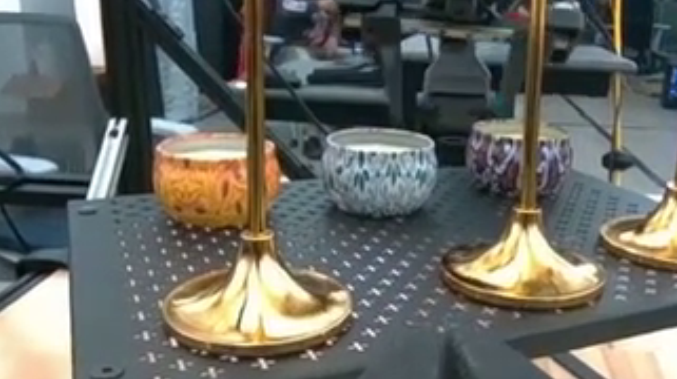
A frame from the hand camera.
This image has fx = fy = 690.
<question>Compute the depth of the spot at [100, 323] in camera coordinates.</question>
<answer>0.242 m</answer>
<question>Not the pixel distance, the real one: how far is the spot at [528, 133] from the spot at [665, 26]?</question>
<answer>6.315 m</answer>
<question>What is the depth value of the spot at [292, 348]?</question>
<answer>0.219 m</answer>
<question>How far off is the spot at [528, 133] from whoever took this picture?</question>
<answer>0.269 m</answer>
